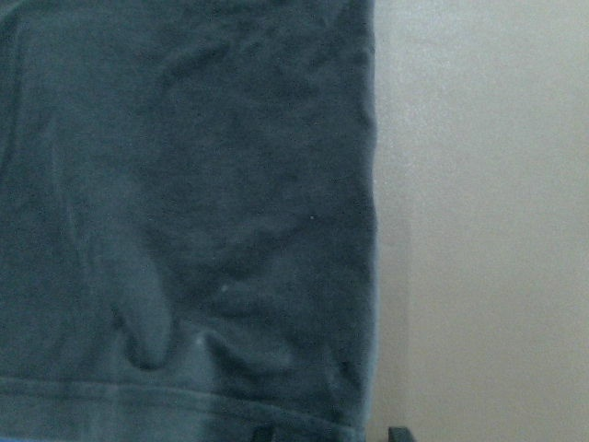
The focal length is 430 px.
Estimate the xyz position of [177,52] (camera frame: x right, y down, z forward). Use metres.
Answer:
(-0.055, -0.078, 0.198)

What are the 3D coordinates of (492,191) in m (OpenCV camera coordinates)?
(0.083, -0.012, 0.180)

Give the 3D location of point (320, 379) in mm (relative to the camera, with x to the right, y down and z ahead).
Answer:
(9, 58, 153)

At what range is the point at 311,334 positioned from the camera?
0.520 feet

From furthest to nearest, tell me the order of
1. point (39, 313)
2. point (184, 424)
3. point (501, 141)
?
point (501, 141), point (39, 313), point (184, 424)

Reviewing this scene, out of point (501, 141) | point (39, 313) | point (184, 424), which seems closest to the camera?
point (184, 424)

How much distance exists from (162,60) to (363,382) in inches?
6.42

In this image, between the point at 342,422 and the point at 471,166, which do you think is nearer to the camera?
the point at 342,422

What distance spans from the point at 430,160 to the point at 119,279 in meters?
0.14

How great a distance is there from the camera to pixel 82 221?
6.81 inches

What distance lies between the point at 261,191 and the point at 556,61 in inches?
5.95

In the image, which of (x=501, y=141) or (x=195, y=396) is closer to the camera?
(x=195, y=396)

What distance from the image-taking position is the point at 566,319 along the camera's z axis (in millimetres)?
165

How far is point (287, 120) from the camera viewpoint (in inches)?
7.32

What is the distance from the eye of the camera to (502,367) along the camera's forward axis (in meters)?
0.16

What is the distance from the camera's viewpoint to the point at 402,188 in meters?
0.18

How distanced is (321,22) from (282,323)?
0.14m

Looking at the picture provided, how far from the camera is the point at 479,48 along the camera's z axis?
0.657ft

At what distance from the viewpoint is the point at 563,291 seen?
16.8 cm

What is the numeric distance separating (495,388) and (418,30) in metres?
0.16

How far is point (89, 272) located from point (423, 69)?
169 mm

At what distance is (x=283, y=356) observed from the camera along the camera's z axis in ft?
0.52
